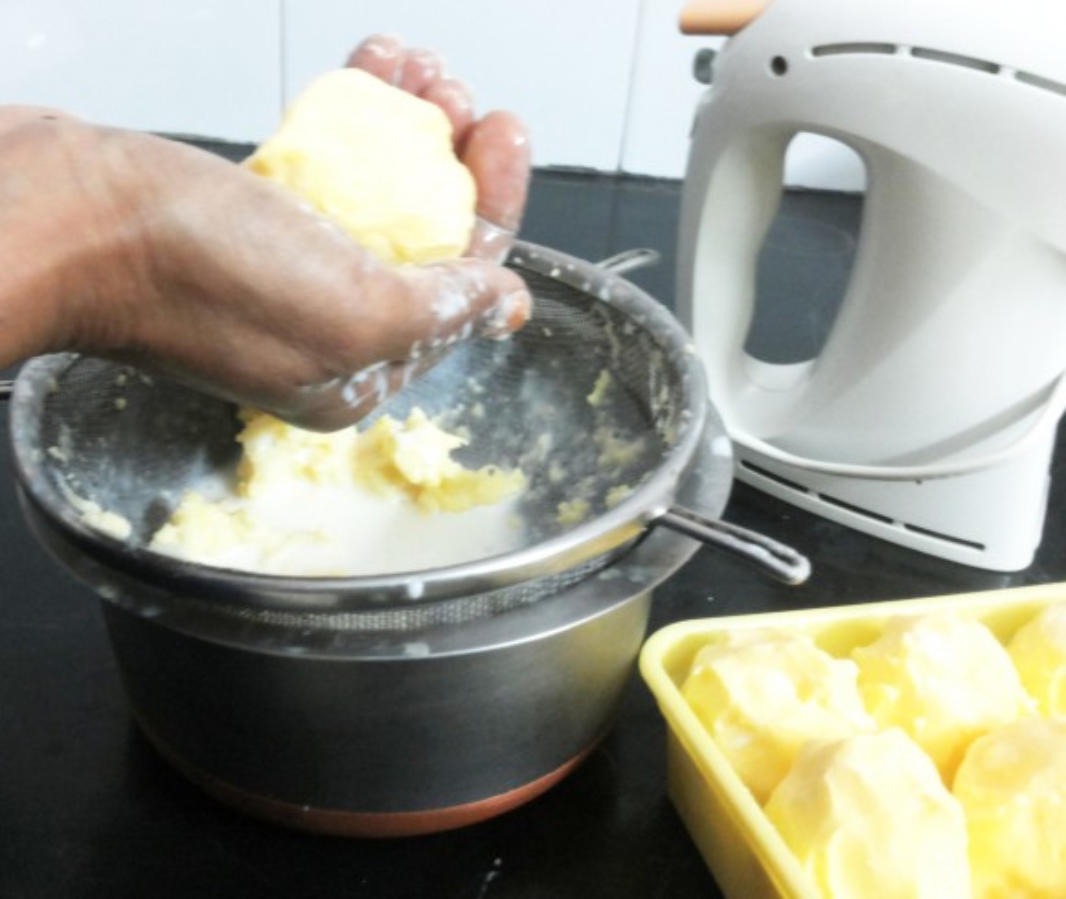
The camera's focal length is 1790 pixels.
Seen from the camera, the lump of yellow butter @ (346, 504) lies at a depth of 60.3cm.
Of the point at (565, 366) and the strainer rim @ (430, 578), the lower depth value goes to the strainer rim @ (430, 578).
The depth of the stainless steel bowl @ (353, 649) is 44.6cm.
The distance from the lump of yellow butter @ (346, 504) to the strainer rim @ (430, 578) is 16.3cm.
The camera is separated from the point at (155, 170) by 44.1cm.
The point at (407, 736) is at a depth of 47.6cm.
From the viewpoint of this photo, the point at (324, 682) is 46.1cm away.
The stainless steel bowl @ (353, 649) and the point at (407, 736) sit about 4.2cm from each other.
